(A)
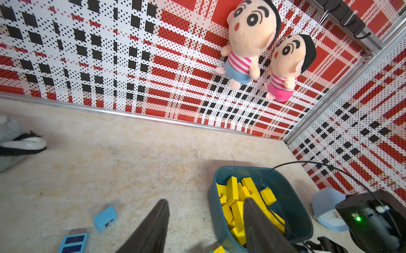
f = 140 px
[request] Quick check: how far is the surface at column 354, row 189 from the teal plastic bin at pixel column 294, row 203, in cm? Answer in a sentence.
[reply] It comes to 35.8 centimetres.
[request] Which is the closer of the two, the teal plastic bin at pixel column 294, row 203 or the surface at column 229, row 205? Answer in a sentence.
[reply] The closer one is the surface at column 229, row 205.
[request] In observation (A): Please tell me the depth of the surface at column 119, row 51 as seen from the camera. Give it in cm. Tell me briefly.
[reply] Approximately 37.0 centimetres.
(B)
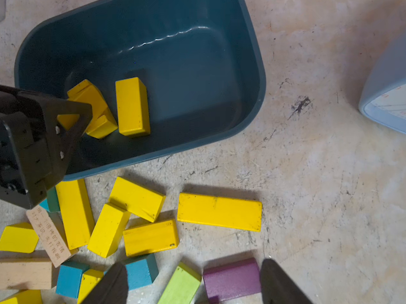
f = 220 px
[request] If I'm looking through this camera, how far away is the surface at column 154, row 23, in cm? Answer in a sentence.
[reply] The camera is 25.8 centimetres from the surface at column 154, row 23.
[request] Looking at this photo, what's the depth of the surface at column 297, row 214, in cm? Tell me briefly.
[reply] Approximately 24.5 centimetres.
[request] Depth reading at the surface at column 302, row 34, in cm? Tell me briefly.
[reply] Roughly 27.5 centimetres.
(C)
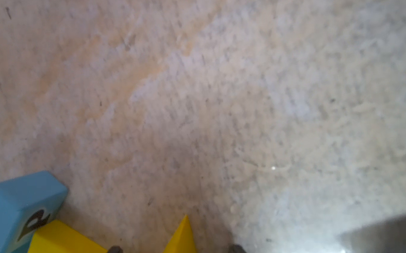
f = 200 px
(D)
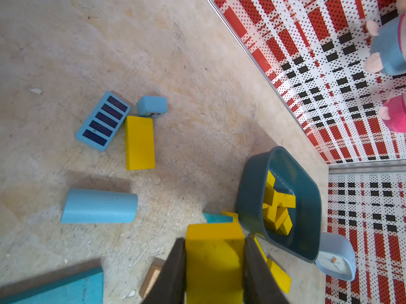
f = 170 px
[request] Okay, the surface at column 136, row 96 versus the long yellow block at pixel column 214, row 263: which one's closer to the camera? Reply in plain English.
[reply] The long yellow block at pixel column 214, row 263, it seems.
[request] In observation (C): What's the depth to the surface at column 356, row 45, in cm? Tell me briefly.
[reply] Around 9.4 centimetres.
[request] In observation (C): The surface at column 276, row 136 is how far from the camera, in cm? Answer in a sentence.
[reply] The camera is 9.5 centimetres from the surface at column 276, row 136.
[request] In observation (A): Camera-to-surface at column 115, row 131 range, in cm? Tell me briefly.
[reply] Maybe 38.6 centimetres.
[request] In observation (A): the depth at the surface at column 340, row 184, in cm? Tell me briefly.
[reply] Maybe 57.6 centimetres.
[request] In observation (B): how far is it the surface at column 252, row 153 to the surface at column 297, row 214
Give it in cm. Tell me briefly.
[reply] Around 8.0 centimetres, point to point.
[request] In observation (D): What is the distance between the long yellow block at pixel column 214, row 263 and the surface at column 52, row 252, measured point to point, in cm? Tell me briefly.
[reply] roughly 17.1 centimetres
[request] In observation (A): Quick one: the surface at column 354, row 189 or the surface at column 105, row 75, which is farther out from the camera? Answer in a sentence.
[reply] The surface at column 354, row 189 is more distant.
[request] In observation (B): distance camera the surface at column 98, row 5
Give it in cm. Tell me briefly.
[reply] 22.1 centimetres, roughly.
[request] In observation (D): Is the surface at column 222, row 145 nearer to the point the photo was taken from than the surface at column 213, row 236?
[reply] no
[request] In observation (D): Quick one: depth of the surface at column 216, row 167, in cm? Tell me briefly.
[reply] Approximately 30.1 centimetres.
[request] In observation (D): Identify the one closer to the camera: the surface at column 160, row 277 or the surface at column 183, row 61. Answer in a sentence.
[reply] That would be the surface at column 160, row 277.
